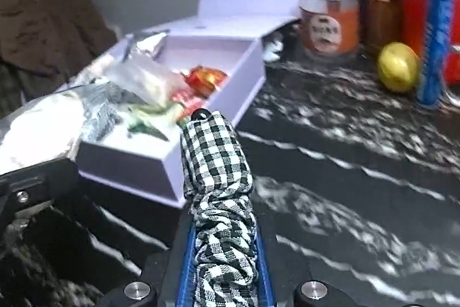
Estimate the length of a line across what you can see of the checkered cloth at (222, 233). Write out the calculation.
Real size ≈ 1.9 cm
Edges: (195, 234), (252, 233)
Apparent size = sqrt((252 - 195)^2 + (234 - 233)^2) = 57 px
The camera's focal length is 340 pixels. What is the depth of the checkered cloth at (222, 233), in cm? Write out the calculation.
Depth = focal length * real size / apparent size = 340 * 1.9 / 57 = 11.3 cm
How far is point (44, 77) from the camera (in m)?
0.828
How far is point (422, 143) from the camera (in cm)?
30.2
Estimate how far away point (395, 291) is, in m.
0.199
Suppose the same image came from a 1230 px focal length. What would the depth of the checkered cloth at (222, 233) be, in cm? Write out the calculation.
Depth = focal length * real size / apparent size = 1230 * 1.9 / 57 = 41.0 cm
